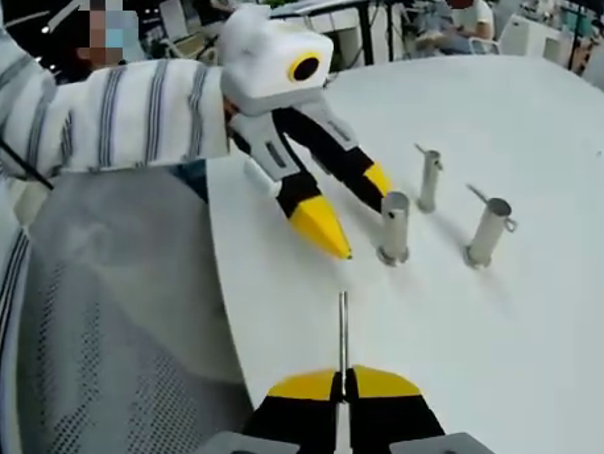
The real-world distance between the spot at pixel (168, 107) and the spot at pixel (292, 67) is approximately 117 millimetres.
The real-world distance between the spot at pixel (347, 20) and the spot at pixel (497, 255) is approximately 2079 millimetres.
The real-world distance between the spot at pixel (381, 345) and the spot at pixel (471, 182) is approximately 201 millimetres.
